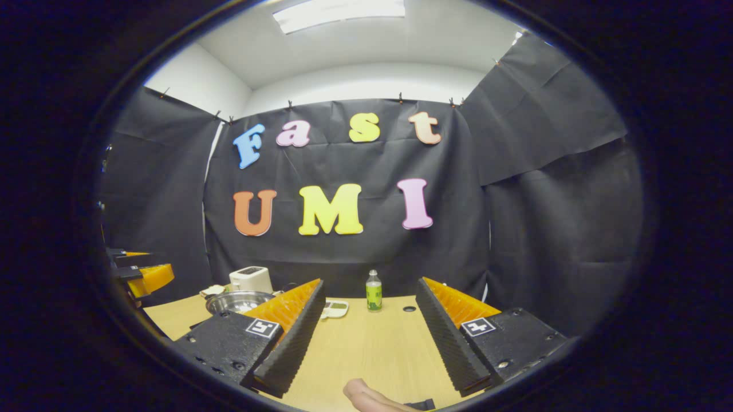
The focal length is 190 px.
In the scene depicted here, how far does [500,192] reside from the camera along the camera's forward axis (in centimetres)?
76.2

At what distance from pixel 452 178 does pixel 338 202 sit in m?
0.677

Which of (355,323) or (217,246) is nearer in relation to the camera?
(355,323)

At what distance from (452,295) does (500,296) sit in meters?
0.971

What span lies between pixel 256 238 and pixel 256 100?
4.898ft

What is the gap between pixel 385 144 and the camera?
1067 mm

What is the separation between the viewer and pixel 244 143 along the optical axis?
3.219 feet

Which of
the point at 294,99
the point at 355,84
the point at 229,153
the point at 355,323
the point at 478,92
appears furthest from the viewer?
the point at 355,84

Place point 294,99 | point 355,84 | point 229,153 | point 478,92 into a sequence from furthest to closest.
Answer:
point 355,84 > point 294,99 > point 229,153 > point 478,92

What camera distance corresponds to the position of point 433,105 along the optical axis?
111.1cm

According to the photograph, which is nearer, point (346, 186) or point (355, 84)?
point (346, 186)

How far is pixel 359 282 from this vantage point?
936 millimetres

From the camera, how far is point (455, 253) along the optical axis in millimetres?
919

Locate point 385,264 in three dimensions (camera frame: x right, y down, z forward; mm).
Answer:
(95, 327, 949)

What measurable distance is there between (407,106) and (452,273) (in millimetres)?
1293

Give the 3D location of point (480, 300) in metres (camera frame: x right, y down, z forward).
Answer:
(0.685, 0.617, 0.834)

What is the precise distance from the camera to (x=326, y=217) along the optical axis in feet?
3.306

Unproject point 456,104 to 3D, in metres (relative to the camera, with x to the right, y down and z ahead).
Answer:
(0.709, -0.966, 1.118)

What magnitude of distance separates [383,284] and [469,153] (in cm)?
103.5

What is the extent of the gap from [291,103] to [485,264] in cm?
184.9

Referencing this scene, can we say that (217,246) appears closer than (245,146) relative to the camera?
Yes

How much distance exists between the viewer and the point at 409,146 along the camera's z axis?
1037 millimetres

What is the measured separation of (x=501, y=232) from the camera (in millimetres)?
746
